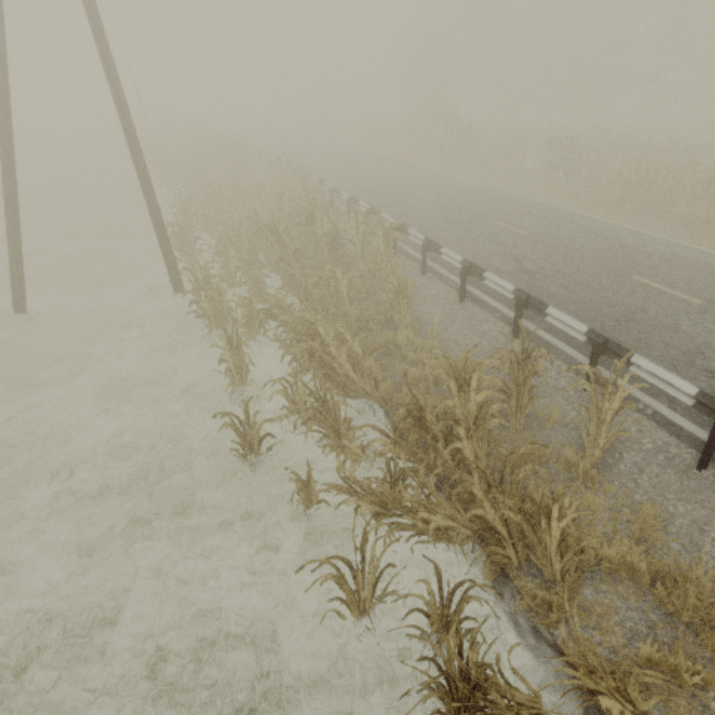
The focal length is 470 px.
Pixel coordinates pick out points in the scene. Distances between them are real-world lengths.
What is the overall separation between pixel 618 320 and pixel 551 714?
288 inches

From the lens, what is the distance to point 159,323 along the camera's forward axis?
41.6 ft

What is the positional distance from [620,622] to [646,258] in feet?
34.4

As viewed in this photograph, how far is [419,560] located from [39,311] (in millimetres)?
12895

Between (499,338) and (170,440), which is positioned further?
(499,338)

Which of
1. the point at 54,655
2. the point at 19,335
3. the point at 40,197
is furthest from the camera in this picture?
the point at 40,197

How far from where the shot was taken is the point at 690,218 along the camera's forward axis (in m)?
15.2

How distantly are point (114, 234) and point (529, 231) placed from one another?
1630 centimetres

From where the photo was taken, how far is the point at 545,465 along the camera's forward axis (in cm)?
628

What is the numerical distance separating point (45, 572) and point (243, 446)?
9.46ft

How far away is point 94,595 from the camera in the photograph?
6182mm

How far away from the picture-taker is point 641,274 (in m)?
11.0

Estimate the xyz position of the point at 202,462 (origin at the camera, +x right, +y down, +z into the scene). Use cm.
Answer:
(-254, 175, 813)

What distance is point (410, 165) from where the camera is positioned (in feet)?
88.0

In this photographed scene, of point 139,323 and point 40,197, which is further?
point 40,197

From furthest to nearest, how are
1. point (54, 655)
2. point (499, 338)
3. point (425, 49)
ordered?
point (425, 49) → point (499, 338) → point (54, 655)

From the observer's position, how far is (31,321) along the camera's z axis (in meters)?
13.3

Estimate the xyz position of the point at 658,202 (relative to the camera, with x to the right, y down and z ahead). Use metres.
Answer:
(11.40, -5.88, 17.01)

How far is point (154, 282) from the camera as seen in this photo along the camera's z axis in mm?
15191

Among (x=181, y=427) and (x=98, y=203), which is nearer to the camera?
(x=181, y=427)

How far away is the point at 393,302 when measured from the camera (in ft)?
33.1

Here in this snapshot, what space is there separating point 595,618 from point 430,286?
860cm
